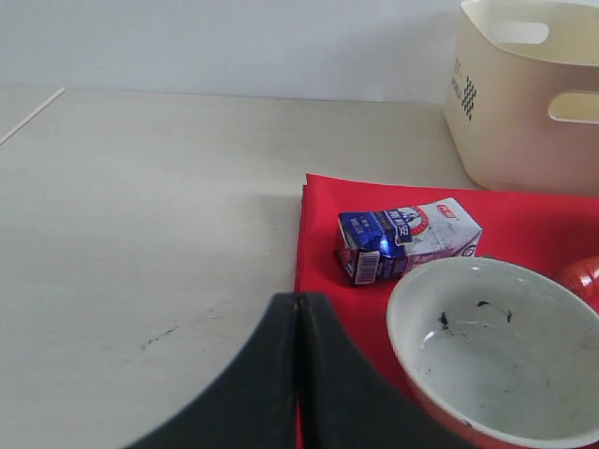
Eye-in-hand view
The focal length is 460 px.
Input: How far from the camera would you say the plain wall near (234, 42) is, in cm? Round it. Reply in plain English.
Output: The depth of the plain wall near (234, 42) is 63 centimetres.
Input: Checking: how far is the small dark scuff near (160, 337) from my camera right now, in cm? Round it. Reply in plain English.
Output: From the viewpoint of this photo, the small dark scuff near (160, 337) is 32 centimetres away.
Input: Verify: the point at (167, 36) has smaller depth from the camera than the table near (140, 234). Answer yes or no.
Output: No.
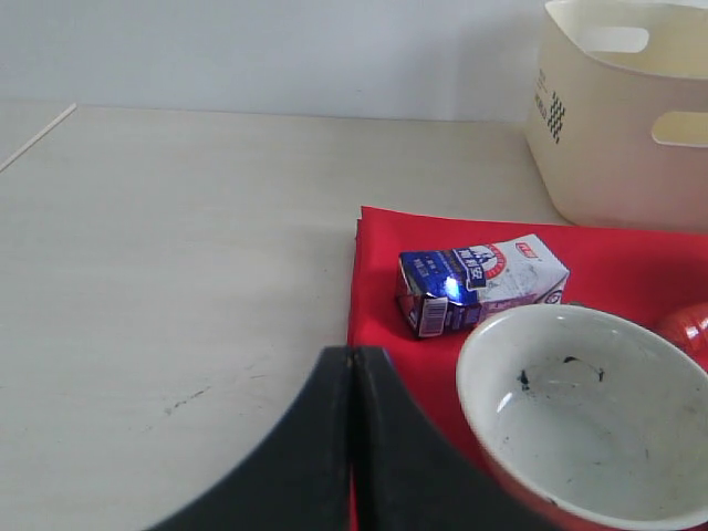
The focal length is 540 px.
Input: How far from the camera would you say the bowl near (586, 410) is, in cm? Round it. Reply in plain English.
Output: The depth of the bowl near (586, 410) is 31 centimetres.
Input: Checking: how far is the point at (72, 356) from my camera right now, in cm? Round it. Reply in plain English.
Output: From the viewpoint of this photo, the point at (72, 356) is 35 centimetres away.
Input: Verify: the point at (263, 299) has smaller depth from the camera than the point at (469, 100). Answer yes or no.
Output: Yes.
